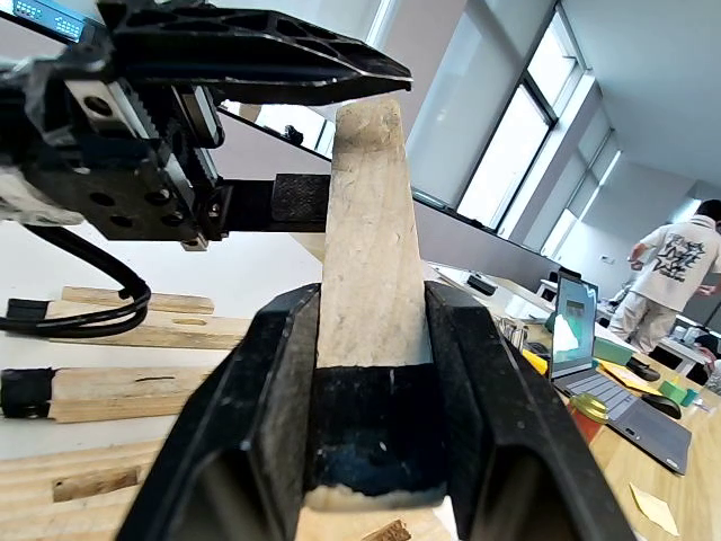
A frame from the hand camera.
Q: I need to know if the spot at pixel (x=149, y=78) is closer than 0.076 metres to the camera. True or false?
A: False.
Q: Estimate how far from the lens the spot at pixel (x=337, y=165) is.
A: 0.128 metres.
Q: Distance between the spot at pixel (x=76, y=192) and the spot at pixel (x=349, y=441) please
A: 0.122 metres.
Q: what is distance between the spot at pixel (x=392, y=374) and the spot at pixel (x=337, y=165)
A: 0.082 metres.
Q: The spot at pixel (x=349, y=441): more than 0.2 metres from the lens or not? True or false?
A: False.
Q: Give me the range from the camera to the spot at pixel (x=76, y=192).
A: 0.116 metres.
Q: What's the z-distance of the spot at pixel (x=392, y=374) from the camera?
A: 0.082 metres.
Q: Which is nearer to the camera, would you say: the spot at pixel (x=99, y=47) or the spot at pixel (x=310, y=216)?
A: The spot at pixel (x=99, y=47).
